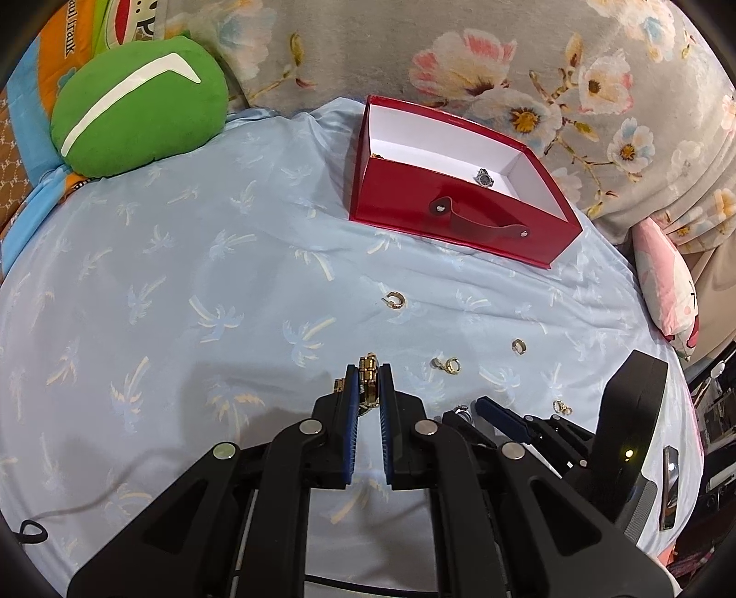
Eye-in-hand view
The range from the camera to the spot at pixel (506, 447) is 62 mm.
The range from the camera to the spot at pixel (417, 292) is 283 mm.
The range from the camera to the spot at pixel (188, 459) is 136 mm.
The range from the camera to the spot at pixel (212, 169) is 325 mm.
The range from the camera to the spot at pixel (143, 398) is 148 mm.
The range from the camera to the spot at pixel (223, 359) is 189 mm.
